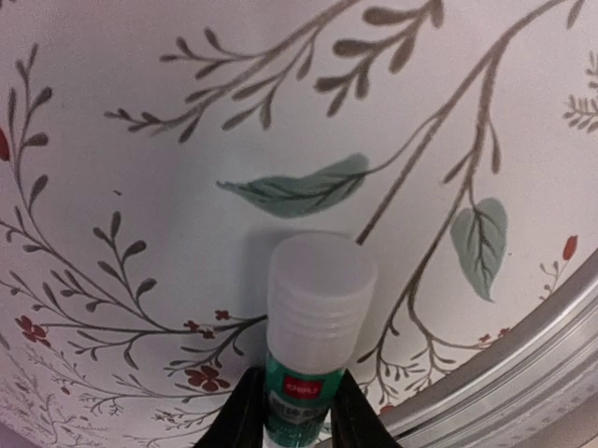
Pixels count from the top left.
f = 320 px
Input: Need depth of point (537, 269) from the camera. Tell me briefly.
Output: It's 7.0 centimetres away.
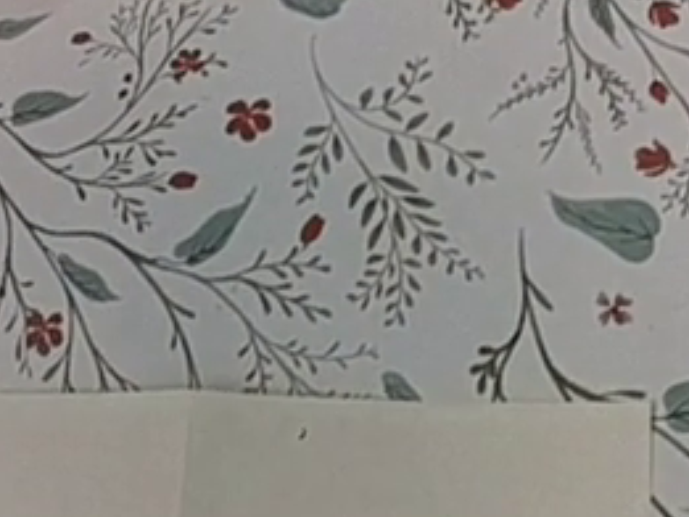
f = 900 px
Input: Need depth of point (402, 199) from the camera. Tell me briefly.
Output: It's 27.2 centimetres away.
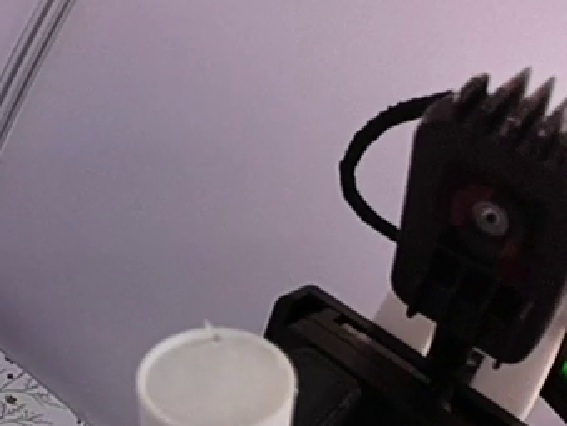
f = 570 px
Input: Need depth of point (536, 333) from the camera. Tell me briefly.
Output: It's 10.2 centimetres away.
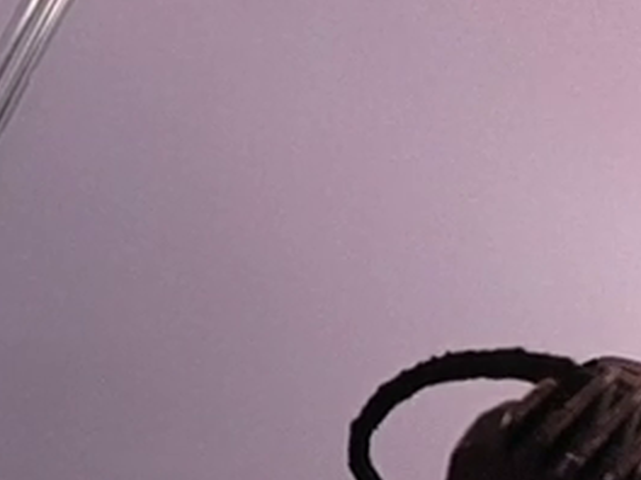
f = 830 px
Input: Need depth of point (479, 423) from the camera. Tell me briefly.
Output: It's 10.5 centimetres away.
